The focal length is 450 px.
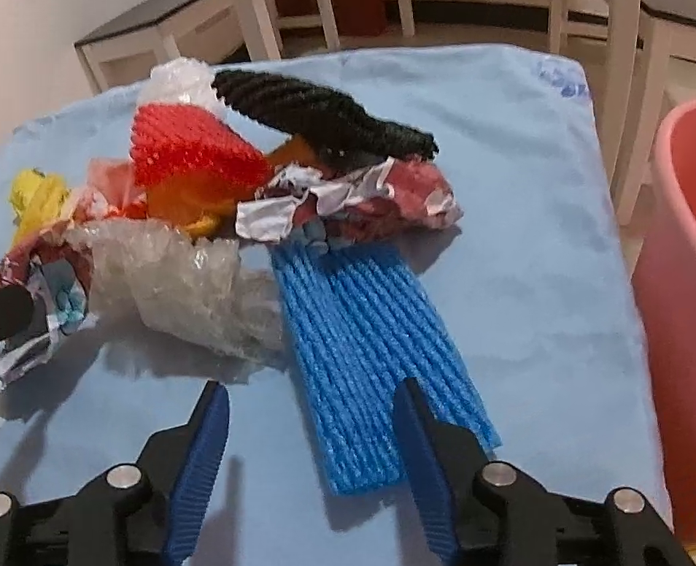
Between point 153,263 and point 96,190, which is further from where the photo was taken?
point 96,190

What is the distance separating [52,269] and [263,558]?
0.455 feet

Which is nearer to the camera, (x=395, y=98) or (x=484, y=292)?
(x=484, y=292)

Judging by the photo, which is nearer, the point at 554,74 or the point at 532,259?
the point at 532,259

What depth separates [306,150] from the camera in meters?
0.212

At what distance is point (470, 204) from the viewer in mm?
197

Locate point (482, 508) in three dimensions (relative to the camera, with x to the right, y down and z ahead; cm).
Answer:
(2.5, 4.1, 7.2)

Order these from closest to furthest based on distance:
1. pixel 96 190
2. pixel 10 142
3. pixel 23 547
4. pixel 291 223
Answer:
1. pixel 23 547
2. pixel 291 223
3. pixel 96 190
4. pixel 10 142

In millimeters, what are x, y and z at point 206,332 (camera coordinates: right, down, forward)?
(-49, 17, 149)

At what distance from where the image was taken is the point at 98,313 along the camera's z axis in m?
0.178

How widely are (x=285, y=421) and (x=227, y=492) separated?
3.1 cm

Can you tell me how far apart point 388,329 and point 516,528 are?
0.086m

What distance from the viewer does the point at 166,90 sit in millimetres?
245

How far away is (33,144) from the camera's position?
336 millimetres

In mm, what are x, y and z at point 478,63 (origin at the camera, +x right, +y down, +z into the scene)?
(87, -141, 258)

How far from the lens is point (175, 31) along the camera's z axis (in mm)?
820

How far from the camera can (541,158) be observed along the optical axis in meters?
0.203

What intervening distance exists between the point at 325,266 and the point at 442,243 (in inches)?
2.12

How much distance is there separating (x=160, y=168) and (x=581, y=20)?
180.4cm

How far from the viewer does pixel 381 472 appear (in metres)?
0.109

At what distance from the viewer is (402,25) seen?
1.536 meters

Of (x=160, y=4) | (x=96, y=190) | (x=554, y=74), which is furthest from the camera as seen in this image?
(x=160, y=4)

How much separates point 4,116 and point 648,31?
126.3 centimetres
